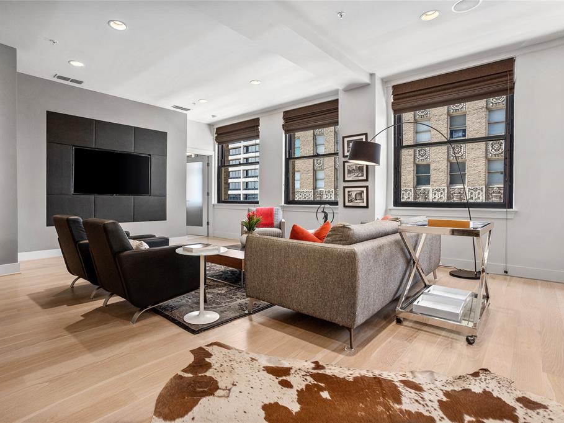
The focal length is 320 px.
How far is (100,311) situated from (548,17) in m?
5.12

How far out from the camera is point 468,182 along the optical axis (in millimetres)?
4550

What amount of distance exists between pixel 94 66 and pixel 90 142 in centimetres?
143

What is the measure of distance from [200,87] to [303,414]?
16.5 feet

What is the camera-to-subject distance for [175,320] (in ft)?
7.89

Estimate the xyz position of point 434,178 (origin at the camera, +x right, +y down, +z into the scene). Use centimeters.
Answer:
(226, -49, 479)

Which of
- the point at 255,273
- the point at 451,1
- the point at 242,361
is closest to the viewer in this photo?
the point at 242,361

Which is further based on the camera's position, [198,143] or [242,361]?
[198,143]

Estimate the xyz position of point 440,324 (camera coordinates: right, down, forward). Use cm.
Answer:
(114, 81, 233)

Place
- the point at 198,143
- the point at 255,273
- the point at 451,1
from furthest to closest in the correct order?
the point at 198,143 → the point at 451,1 → the point at 255,273

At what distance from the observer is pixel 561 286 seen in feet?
11.8

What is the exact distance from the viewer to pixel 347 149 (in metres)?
5.04

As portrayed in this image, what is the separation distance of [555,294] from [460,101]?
2.54m

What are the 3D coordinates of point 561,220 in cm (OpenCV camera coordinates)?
(321, 10, 378)

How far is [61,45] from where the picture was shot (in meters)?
3.67

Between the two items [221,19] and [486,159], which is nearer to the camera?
[221,19]

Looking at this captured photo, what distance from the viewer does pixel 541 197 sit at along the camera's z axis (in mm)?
3879

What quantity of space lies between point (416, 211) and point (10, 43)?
5.74 meters

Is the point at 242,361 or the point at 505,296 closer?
the point at 242,361

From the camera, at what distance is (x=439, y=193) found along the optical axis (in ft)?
15.6

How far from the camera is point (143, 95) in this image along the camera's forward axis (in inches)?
218

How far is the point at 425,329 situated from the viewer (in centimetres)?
241

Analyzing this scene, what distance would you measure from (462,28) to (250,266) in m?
3.42
